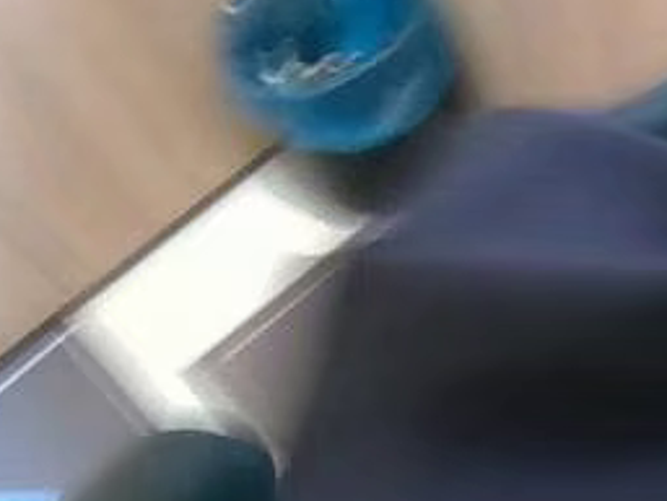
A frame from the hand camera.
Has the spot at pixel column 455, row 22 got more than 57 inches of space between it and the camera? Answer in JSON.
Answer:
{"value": false}
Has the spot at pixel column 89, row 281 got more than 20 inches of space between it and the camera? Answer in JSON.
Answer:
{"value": true}
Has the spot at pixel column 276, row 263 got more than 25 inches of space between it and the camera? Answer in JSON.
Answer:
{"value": true}
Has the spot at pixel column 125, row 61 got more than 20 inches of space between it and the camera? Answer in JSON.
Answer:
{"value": true}
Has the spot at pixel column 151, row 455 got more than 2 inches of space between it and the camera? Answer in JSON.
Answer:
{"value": true}
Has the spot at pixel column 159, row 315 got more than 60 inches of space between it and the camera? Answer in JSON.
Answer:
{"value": false}
